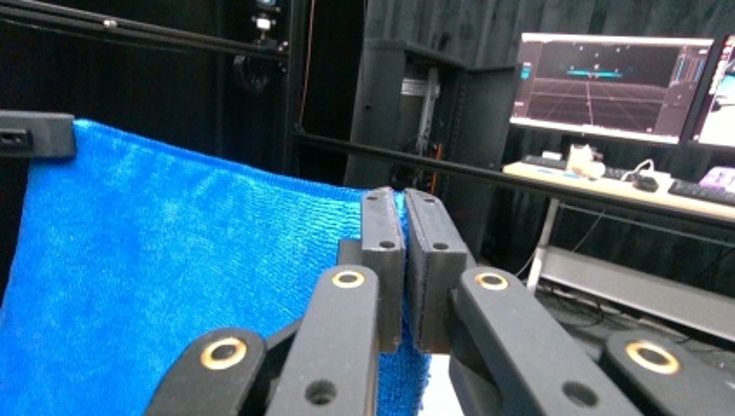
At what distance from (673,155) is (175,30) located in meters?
1.910

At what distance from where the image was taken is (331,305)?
0.064m

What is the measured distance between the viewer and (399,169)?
2.087 meters

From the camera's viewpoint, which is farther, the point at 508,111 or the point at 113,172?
the point at 508,111

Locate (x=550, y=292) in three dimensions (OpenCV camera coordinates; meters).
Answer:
(0.986, 0.454, 2.017)

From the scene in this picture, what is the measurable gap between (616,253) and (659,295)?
39.6 cm

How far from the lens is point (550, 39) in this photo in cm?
145.2

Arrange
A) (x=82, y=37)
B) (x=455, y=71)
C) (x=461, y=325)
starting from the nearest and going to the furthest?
1. (x=461, y=325)
2. (x=82, y=37)
3. (x=455, y=71)

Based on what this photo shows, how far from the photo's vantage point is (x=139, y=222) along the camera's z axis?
20.4 cm

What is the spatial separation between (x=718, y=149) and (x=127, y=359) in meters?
1.710

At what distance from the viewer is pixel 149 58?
1129 millimetres

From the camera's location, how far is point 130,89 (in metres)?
1.103

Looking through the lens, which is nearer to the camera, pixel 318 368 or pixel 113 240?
pixel 318 368

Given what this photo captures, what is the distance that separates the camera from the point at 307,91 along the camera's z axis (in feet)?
5.281

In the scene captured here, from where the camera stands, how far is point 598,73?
1.403 m

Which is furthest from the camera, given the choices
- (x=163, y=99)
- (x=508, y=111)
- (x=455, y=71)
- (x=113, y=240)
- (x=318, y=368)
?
(x=455, y=71)

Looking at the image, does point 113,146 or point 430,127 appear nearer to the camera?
point 113,146

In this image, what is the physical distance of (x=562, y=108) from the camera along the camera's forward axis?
4.847 feet

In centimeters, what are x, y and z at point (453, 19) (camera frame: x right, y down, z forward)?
(48.7, -105.9, 211.5)

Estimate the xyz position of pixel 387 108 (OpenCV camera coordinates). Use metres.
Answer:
(0.089, -0.434, 1.645)

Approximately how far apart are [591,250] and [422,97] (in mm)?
1179

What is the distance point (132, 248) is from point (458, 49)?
88.18 inches

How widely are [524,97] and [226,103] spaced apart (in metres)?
1.174
